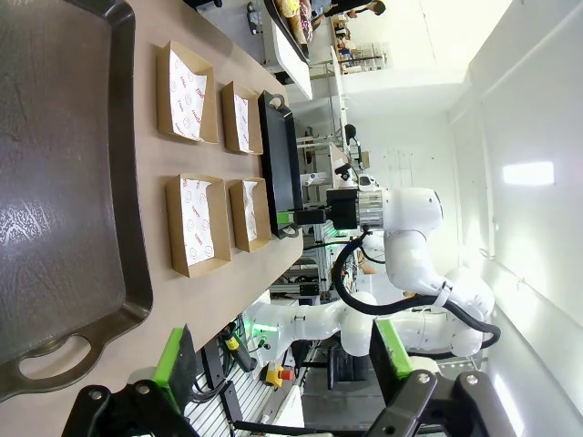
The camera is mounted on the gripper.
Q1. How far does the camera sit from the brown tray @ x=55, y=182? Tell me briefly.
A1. I'd estimate 253 millimeters.

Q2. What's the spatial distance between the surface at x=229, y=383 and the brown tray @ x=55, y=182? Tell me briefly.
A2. approx 736 millimeters

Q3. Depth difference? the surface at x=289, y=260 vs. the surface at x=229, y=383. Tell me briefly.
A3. Roughly 156 millimeters.

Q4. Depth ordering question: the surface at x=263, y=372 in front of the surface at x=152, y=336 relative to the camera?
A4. no

